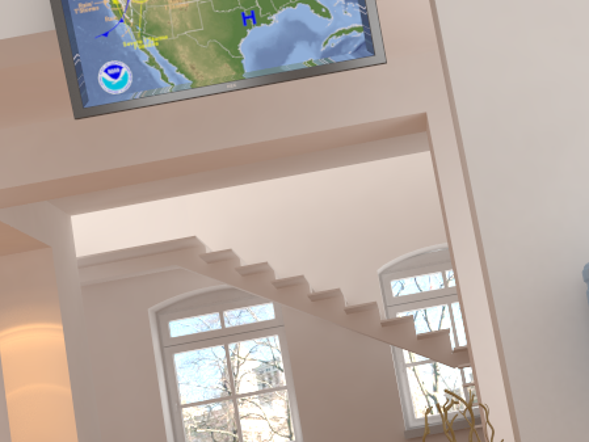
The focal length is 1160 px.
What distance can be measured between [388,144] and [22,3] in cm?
497

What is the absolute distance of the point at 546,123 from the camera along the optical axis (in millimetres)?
5027

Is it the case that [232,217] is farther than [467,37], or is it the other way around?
[232,217]

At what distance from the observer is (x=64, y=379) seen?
31.6 ft

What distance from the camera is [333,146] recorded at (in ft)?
26.6

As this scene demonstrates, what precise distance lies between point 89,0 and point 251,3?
2.29 feet

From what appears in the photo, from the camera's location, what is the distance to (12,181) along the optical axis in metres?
7.84

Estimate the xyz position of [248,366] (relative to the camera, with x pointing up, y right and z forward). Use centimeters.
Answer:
(-169, -52, 1352)

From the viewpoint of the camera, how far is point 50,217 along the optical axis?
9.97 metres

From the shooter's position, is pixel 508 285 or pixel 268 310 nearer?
pixel 508 285

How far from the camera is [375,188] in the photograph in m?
11.6

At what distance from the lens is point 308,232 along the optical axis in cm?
1158

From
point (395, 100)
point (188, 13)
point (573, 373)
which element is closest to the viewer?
point (573, 373)

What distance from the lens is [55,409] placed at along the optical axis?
9.59m

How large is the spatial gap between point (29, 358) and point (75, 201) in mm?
1390

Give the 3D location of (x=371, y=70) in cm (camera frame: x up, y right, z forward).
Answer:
(100, 52, 771)

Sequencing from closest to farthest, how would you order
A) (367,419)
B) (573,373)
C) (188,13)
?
(573,373)
(188,13)
(367,419)

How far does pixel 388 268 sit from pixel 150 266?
2426 mm

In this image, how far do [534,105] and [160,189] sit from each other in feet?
18.3

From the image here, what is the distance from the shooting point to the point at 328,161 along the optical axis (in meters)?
10.2

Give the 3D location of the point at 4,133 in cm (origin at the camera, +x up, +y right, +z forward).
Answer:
(58, -190, 790)

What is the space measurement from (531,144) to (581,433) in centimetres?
126

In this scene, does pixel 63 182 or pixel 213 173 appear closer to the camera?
pixel 63 182
